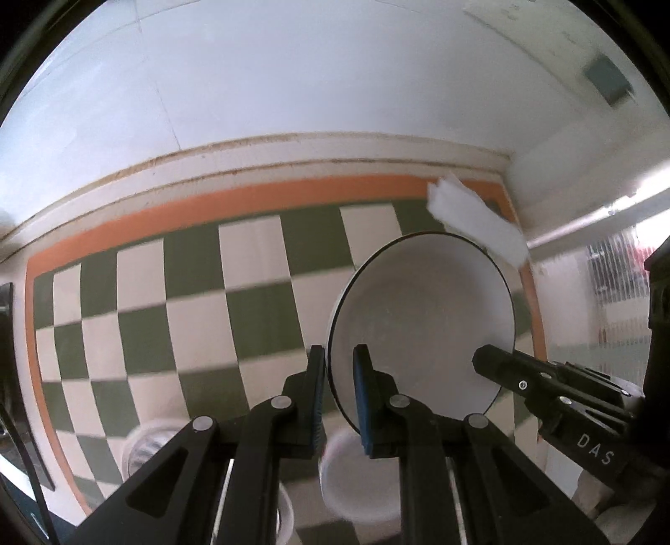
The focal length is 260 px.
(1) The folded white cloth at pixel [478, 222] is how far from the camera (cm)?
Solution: 35.1 centimeters.
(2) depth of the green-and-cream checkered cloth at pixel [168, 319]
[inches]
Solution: 9.5 inches.
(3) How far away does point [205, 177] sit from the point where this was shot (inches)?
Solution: 11.0 inches.
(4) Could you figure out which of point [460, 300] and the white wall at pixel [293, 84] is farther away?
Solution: The white wall at pixel [293, 84].
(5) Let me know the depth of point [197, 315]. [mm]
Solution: 250 millimeters.
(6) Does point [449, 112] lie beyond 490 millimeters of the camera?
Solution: No.
